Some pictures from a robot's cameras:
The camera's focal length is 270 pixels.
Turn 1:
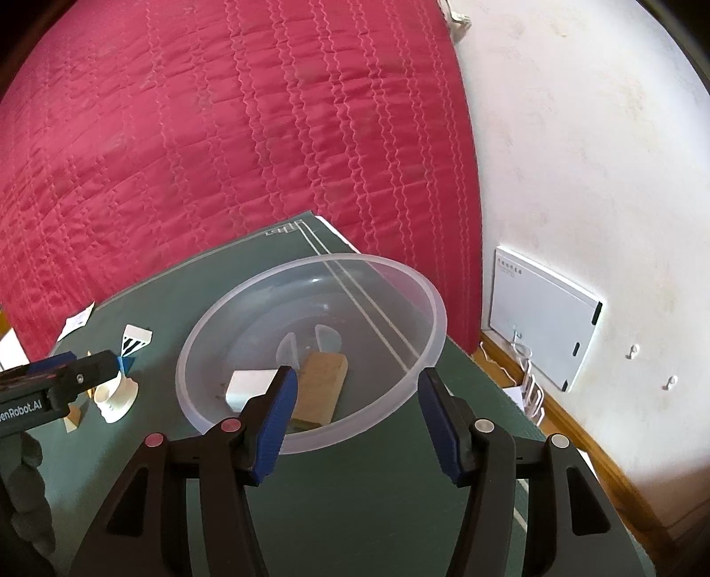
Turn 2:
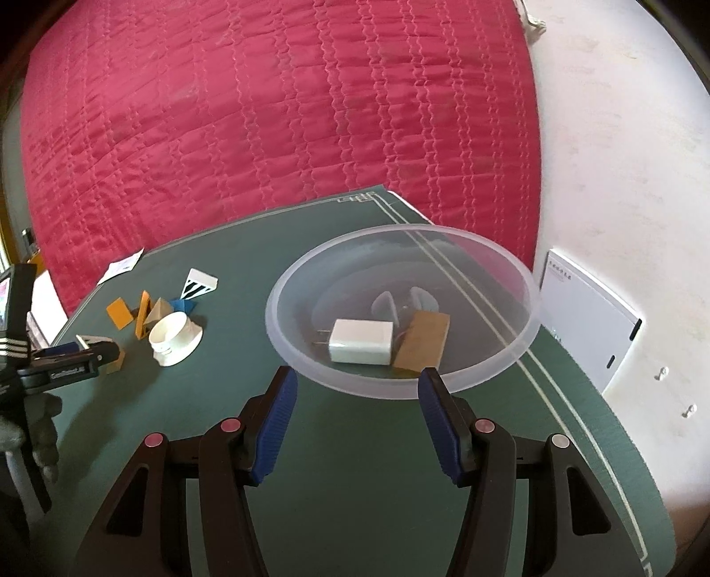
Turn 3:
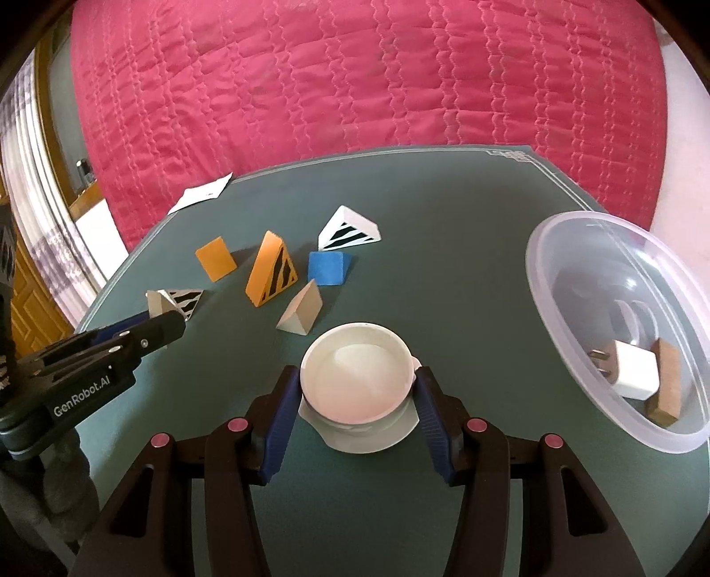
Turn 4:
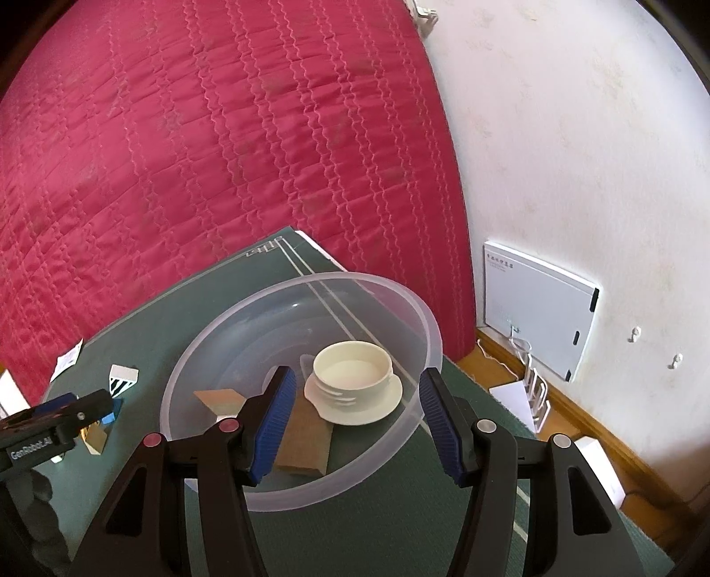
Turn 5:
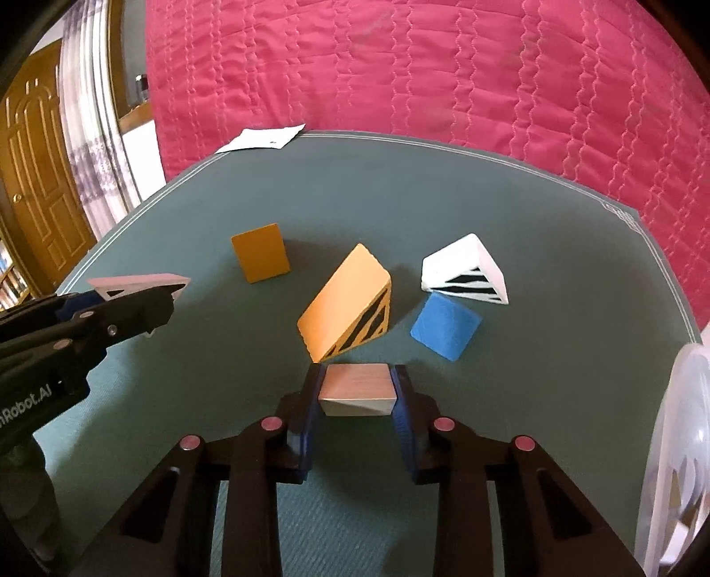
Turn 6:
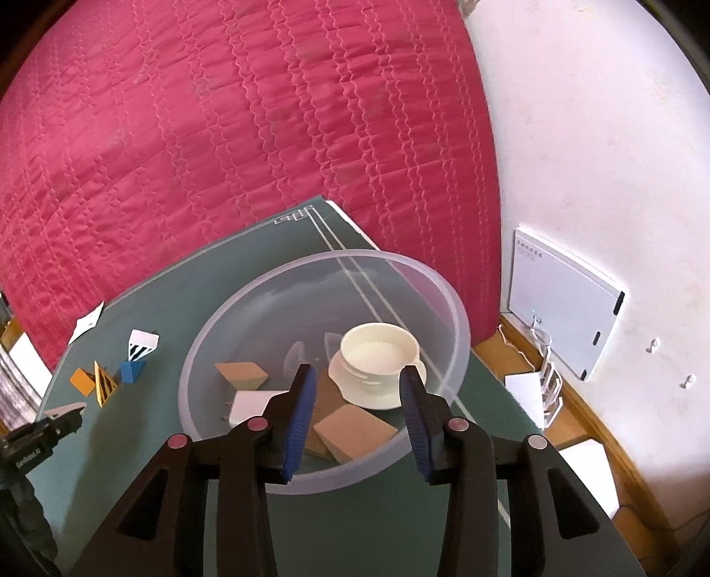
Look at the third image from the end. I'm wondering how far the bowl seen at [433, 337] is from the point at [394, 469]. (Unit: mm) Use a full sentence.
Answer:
The distance separating the point at [394, 469] and the bowl seen at [433, 337] is roughly 86 millimeters.
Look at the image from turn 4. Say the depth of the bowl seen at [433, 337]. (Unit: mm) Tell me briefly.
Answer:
The depth of the bowl seen at [433, 337] is 170 millimeters.
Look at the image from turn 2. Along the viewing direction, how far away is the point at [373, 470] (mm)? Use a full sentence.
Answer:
The point at [373, 470] appears at a camera distance of 134 millimeters.
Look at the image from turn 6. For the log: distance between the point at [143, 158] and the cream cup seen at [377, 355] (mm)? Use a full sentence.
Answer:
The direct distance between the point at [143, 158] and the cream cup seen at [377, 355] works out to 633 millimeters.
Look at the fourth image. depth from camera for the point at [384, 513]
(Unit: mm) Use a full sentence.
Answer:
Measured from the camera, the point at [384, 513] is 115 millimeters away.
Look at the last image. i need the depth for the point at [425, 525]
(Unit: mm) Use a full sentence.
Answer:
The estimated depth of the point at [425, 525] from the camera is 106 millimeters.
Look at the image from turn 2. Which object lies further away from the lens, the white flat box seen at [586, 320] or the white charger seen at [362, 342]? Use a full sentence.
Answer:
Of the white flat box seen at [586, 320] and the white charger seen at [362, 342], the more remote from the camera is the white flat box.
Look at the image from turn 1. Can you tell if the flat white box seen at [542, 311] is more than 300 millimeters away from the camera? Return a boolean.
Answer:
true
